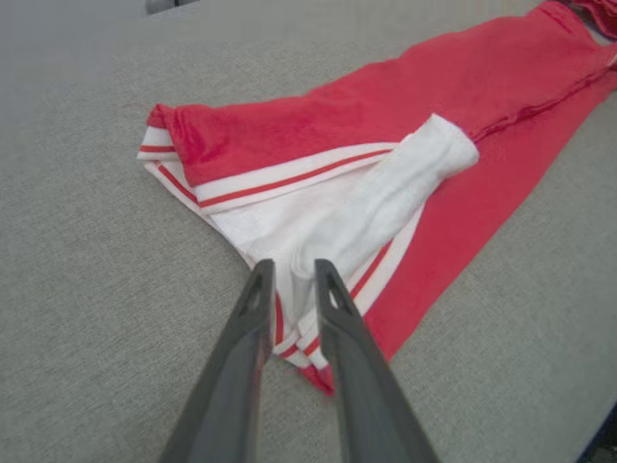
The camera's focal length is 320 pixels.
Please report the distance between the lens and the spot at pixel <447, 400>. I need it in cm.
16.0 cm
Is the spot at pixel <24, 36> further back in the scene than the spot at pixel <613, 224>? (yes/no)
Yes
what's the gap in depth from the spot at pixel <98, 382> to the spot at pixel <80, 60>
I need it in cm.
11.2 cm
